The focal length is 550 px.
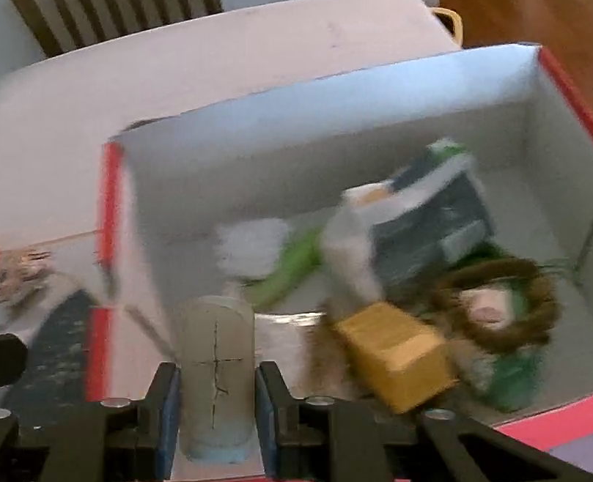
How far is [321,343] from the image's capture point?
295 millimetres

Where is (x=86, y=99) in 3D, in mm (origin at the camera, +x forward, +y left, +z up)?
(534, 216, 151)

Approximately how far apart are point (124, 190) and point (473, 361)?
214mm

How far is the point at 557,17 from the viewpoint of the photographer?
1729 mm

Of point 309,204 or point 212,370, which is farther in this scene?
point 309,204

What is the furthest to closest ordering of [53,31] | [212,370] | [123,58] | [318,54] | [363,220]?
[53,31]
[123,58]
[318,54]
[363,220]
[212,370]

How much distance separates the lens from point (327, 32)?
0.529 m

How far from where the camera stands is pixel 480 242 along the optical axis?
1.108ft

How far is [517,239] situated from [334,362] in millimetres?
157

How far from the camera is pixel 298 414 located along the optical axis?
9.8 cm

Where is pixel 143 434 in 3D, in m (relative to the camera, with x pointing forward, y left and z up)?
(0.088, 0.026, -0.033)

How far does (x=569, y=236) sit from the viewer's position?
32.8 cm

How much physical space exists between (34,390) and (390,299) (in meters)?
0.246

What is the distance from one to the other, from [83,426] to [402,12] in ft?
1.796

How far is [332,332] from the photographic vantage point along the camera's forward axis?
0.298 metres

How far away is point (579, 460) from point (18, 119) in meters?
0.599

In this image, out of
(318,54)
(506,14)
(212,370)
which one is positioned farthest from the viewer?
(506,14)

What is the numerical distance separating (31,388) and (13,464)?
1.017 feet

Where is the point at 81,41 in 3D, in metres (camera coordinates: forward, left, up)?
(1.149, 0.486, 0.470)

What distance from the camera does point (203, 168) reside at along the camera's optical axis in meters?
0.344

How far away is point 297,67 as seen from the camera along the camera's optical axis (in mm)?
501

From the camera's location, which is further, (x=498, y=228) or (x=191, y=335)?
(x=498, y=228)

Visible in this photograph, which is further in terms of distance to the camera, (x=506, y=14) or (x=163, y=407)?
(x=506, y=14)
